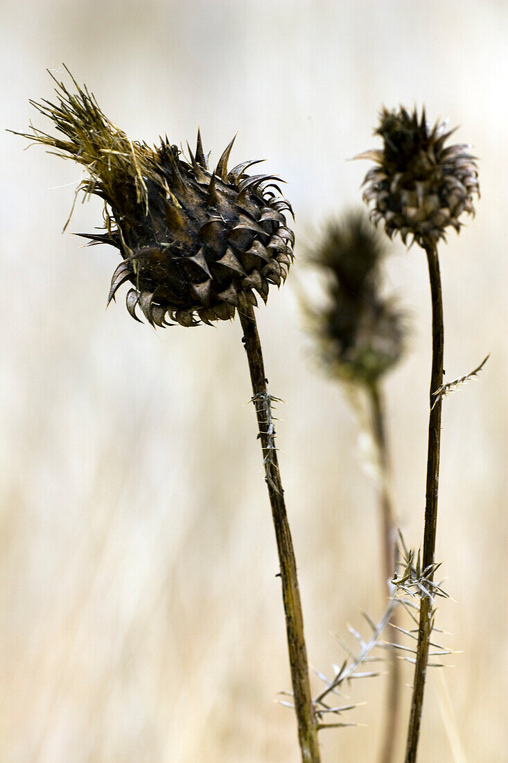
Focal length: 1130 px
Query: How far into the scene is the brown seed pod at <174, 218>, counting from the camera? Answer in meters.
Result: 0.212 meters.
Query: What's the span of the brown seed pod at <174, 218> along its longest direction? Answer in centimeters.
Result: 5.7 centimeters.
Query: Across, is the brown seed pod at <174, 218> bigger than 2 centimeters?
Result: Yes.
